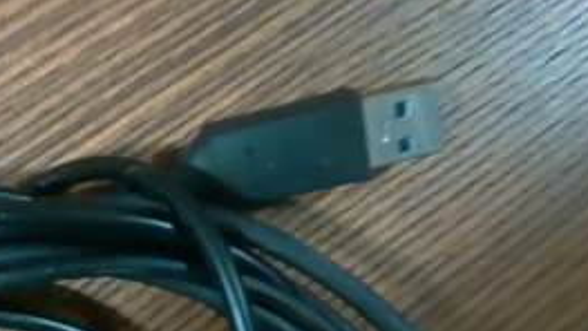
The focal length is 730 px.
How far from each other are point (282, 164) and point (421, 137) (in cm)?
2.7

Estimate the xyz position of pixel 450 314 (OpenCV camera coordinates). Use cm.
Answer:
(2.8, 2.6, 12.6)

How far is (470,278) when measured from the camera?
5.03 inches

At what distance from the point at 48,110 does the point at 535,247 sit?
0.088 metres

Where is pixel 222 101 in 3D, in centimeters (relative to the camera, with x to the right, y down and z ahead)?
(-1.2, -1.0, 12.2)

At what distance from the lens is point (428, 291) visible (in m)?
0.126

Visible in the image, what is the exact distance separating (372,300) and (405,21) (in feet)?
0.171

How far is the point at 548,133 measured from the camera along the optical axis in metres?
0.135

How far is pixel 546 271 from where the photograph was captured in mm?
131

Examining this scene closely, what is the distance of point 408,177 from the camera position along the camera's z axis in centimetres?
12.8

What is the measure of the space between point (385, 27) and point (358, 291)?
0.049 metres

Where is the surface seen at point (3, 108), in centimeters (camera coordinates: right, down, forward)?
(-4.5, -0.9, 11.4)

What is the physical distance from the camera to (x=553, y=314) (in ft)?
0.428

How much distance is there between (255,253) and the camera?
108 millimetres

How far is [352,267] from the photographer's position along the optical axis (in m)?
0.123

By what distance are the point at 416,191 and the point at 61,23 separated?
6.5 cm

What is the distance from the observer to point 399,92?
0.417ft

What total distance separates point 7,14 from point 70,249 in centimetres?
4.1
